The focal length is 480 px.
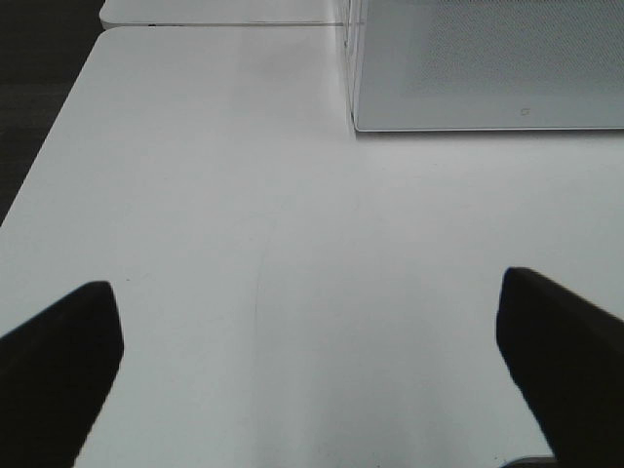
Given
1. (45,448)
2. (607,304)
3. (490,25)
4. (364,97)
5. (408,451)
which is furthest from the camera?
(364,97)

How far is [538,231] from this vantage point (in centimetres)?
44.7

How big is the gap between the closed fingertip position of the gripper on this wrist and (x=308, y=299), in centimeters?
28.8

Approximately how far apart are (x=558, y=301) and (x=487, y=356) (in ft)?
0.98

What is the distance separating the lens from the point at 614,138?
524mm

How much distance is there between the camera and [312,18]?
2.337 feet

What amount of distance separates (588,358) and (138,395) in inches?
13.36

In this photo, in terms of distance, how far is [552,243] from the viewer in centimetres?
43.7

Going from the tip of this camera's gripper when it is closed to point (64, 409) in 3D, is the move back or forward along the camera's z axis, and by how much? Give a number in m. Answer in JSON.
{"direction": "back", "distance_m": 0.023}

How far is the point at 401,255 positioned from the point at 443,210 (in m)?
0.07

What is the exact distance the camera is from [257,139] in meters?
0.54

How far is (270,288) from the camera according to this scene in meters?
0.41

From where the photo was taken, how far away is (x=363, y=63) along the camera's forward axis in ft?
1.52

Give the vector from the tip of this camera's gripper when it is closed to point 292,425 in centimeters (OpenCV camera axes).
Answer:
(-1.2, 11.8, 22.0)

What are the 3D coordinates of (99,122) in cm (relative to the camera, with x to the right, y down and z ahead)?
(-24.6, -10.6, 56.8)

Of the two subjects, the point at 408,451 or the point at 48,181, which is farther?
the point at 48,181

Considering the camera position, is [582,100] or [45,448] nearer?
[45,448]

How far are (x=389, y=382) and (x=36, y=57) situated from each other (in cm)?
229.4

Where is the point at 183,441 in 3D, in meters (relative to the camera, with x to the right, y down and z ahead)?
(-0.087, 0.158, 0.336)

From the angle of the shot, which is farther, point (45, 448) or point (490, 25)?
point (490, 25)

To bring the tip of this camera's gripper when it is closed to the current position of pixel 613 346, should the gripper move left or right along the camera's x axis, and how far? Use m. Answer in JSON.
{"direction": "right", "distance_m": 0.052}

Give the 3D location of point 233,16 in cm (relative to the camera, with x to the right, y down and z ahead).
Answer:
(-11.5, -29.4, 72.4)

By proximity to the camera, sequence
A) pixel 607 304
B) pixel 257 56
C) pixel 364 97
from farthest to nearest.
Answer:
pixel 257 56 > pixel 364 97 > pixel 607 304

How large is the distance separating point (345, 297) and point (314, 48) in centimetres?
39.2

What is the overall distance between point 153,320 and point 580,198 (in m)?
0.41

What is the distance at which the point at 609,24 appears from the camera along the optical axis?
1.433ft

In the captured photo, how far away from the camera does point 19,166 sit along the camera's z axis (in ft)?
5.42
